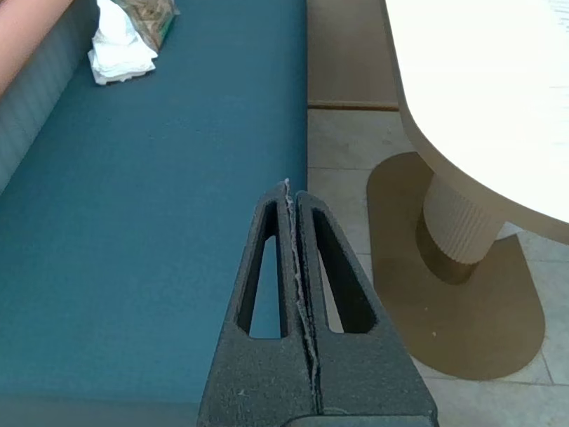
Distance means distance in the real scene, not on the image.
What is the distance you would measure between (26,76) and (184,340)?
577mm

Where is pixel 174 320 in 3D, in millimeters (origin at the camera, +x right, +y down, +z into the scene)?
(-140, 136, 567)

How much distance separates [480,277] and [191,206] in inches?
32.61

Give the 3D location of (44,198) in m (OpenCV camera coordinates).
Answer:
(-0.385, -0.024, 0.701)

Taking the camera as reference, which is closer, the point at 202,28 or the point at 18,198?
the point at 18,198

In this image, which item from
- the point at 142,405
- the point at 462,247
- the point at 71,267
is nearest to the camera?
the point at 142,405

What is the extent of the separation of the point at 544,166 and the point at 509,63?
0.15 metres

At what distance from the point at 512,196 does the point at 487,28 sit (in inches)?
10.40

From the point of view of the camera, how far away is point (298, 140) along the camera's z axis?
823 millimetres

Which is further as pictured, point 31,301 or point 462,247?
point 462,247

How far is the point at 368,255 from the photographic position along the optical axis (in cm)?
123.9

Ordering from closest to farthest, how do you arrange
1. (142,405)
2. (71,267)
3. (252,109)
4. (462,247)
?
(142,405) → (71,267) → (252,109) → (462,247)

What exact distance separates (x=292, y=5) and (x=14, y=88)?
725 mm

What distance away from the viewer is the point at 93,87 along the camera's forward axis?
915mm

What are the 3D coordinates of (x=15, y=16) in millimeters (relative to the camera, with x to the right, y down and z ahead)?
(-419, -306, 678)

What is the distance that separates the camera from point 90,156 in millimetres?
771

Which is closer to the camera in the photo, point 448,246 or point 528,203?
point 528,203

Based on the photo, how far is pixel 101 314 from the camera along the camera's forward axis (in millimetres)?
567

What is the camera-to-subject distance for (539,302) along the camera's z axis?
3.790 feet

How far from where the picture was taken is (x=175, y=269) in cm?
61.9

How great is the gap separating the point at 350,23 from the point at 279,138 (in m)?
0.80

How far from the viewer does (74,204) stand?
0.69 m

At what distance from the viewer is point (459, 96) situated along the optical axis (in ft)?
1.41
